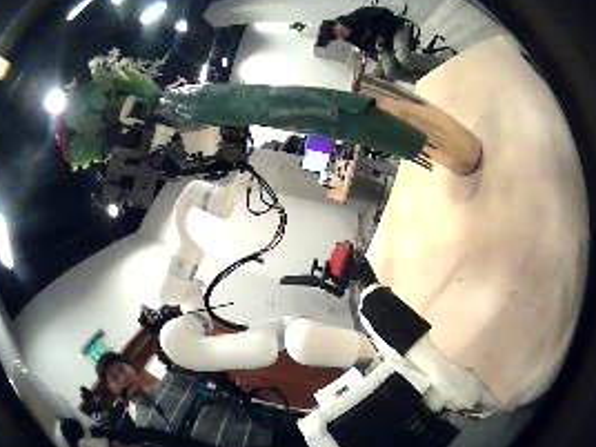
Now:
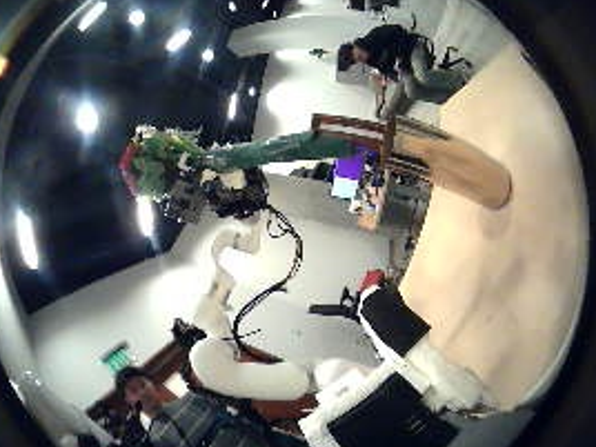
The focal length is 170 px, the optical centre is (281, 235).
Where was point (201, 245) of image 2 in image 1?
[168, 222]
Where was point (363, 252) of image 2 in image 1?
[331, 224]
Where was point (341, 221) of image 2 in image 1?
[310, 193]
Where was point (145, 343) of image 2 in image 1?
[121, 328]
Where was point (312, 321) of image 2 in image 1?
[284, 292]
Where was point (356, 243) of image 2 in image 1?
[325, 215]
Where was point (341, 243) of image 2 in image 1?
[310, 216]
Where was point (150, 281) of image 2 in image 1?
[119, 265]
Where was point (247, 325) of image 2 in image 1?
[220, 296]
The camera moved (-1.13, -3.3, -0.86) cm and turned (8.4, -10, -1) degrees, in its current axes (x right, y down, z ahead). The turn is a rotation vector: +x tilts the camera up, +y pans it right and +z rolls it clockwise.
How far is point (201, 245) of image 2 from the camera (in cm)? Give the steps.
Match in image 1: (168, 222)
Lens distortion: too large to triangulate
Depth ≈ 316.8 cm
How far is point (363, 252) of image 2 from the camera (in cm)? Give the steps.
Match in image 1: (331, 224)
Lens distortion: small
With the camera's turn undone = (331, 224) rotated by (-8.4, 10, 1) degrees = (365, 250)
Shift in x = 365 - 363 = 2 px, too small to triangulate
Depth ≈ 264.7 cm
